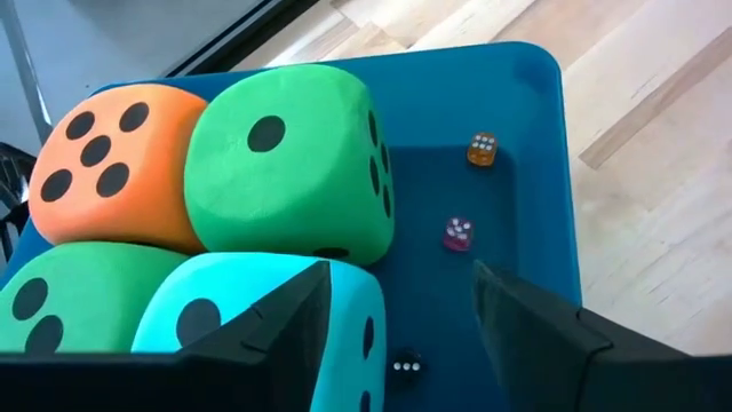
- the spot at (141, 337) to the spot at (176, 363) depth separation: 92 mm.
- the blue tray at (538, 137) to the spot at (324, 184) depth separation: 36 mm.
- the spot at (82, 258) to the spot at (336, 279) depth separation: 22 mm.
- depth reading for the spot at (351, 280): 132 mm.
